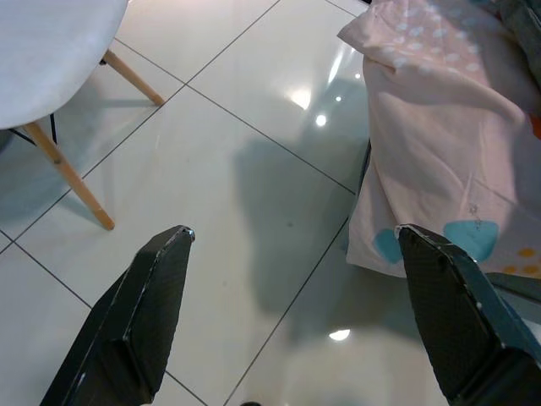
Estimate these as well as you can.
Query: Compare the depth of the spot at (x=152, y=320) and the spot at (x=380, y=156); which is closer to the camera?
Result: the spot at (x=152, y=320)
Query: Of the spot at (x=472, y=206) and the spot at (x=494, y=333), which has the smaller depth?
Result: the spot at (x=494, y=333)
Query: What's the distance from my viewpoint to the spot at (x=100, y=15) (inches)?
Result: 20.8 in
